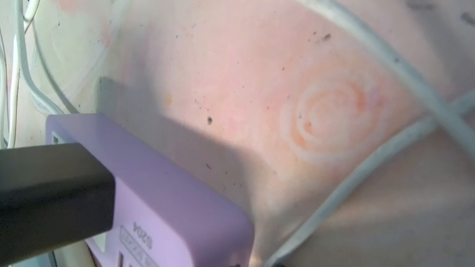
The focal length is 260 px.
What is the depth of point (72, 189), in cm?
9.6
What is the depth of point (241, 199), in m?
0.107
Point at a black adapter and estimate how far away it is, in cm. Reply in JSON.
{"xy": [19, 205], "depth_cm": 8.4}
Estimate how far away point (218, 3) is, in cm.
10.7
